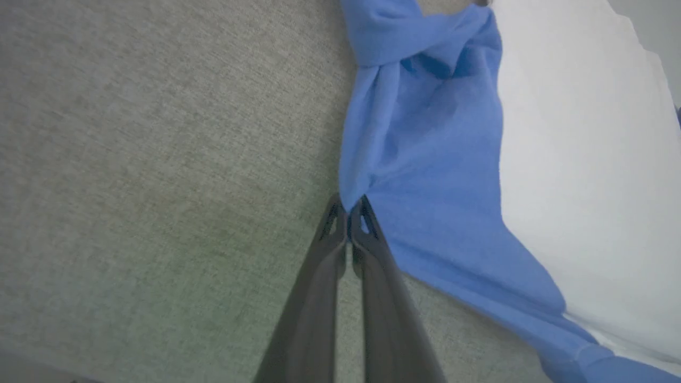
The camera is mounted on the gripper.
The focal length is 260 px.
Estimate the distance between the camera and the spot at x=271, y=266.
Looks like 4 in.
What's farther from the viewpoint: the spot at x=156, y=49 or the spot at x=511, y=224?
Farther: the spot at x=511, y=224
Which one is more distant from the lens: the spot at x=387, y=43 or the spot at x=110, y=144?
Farther: the spot at x=387, y=43
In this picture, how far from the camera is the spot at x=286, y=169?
Roughly 4 in from the viewpoint.
